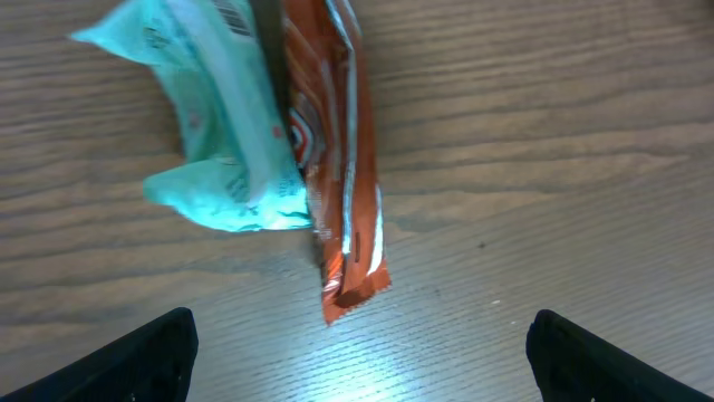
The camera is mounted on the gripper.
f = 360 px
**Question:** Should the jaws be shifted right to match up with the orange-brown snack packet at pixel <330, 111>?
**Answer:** no

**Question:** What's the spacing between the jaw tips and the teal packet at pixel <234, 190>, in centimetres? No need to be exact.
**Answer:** 8

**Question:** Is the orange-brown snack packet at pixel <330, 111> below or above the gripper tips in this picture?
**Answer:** above

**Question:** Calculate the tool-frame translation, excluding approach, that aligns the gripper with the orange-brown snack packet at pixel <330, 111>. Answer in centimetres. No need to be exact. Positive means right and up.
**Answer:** [-1, 4]

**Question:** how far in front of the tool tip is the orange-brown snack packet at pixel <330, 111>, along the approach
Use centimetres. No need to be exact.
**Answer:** 10

